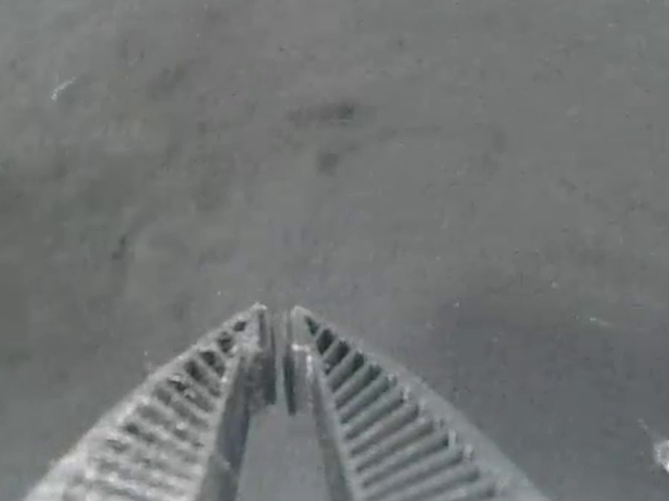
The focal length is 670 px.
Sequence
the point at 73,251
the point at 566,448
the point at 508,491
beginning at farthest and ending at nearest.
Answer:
the point at 73,251
the point at 566,448
the point at 508,491

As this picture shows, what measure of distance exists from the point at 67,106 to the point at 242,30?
0.188ft

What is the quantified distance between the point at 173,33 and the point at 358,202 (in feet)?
0.26

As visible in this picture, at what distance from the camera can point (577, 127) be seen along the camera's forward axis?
0.631 ft

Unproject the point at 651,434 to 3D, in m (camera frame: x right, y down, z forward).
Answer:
(0.078, 0.045, 0.169)

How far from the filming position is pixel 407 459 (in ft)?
0.31

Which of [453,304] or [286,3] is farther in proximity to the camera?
[286,3]

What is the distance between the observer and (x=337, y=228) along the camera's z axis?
18.8 centimetres

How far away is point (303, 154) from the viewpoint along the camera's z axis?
7.66 inches

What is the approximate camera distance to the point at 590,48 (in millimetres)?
199

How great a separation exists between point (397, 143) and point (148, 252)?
7.7 cm

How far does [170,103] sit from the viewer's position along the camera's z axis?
20.1 cm

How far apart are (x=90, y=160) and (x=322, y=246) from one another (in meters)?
0.07

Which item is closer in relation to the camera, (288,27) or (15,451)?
(15,451)

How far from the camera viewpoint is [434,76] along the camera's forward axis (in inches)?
7.83

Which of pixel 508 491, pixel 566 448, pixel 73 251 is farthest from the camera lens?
pixel 73 251

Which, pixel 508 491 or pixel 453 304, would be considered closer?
pixel 508 491

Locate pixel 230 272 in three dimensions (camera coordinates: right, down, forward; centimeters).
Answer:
(-2.9, 0.6, 18.6)

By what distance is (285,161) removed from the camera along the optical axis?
194mm

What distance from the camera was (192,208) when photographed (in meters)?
0.19

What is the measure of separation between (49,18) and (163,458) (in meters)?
0.17

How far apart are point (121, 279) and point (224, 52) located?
0.07 metres

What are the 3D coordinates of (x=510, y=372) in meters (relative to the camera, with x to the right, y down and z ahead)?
(0.045, 0.031, 0.175)
